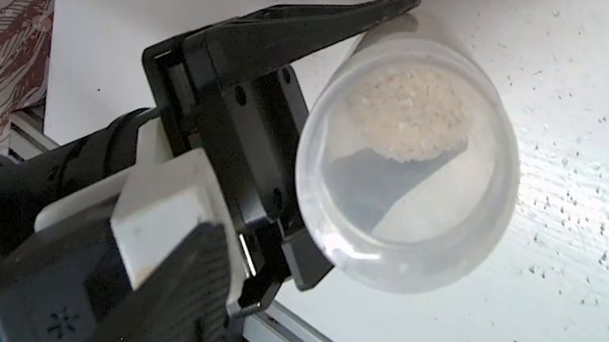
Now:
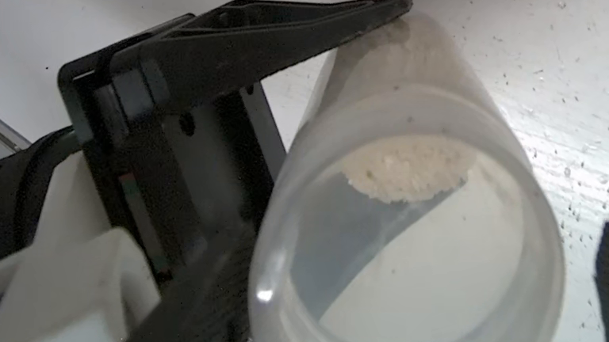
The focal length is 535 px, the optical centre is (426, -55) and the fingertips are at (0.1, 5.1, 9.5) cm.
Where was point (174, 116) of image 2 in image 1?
[231, 87]
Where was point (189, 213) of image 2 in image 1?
[242, 167]
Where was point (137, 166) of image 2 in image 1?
[202, 128]
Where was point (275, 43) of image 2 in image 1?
[309, 30]
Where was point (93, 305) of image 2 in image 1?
[190, 183]
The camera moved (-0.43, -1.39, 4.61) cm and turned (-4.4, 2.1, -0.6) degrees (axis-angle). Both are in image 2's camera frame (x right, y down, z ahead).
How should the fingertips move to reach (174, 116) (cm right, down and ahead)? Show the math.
In image 1: (231, 87)
Lens distortion: small
Corrected for the turn = (231, 87) rotated by (4.4, -2.1, 0.6) degrees = (211, 43)
Shift in y = 43 − 116 = -73 px
Pixels from centre = 43 − (-55) = 98 px
Depth = (focal length × move down − pixels from centre × move ahead) ÷ shift = (535 × (-1.39) − 98 × 4.61) ÷ (-73) = (-743.65 − 451.78) ÷ (-73) = -1195.43 ÷ (-73) = 16.4 cm
Right of the camera ≈ -7.8 cm
Down from the camera ≈ 4.9 cm
From the fingertips = (right, down, depth) − fingertips = (-7.8, 4.9, 16.4) − (0.1, 5.1, 9.5) = (-7.9, -0.2, 6.9) cm
Would the fingertips close on that exact spot? no
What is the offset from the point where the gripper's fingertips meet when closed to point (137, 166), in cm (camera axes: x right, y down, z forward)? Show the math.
In image 1: (202, 128)
Lens distortion: small
Corrected for the turn = (202, 128) rotated by (4.4, -2.1, 0.6) degrees = (182, 83)
Shift in y = 83 − 166 = -83 px
Pixels from centre = 83 − (-55) = 138 px
Depth = (focal length × move down − pixels from centre × move ahead) ÷ shift = (535 × (-1.39) − 138 × 4.61) ÷ (-83) = (-743.65 − 636.18) ÷ (-83) = -1379.83 ÷ (-83) = 16.6 cm
Right of the camera ≈ -9.0 cm
Down from the camera ≈ 6.4 cm
From the fingertips = (right, down, depth) − fingertips = (-9.0, 6.4, 16.6) − (0.1, 5.1, 9.5) = (-9.1, 1.3, 7.1) cm
Would the fingertips close on that exact spot? no
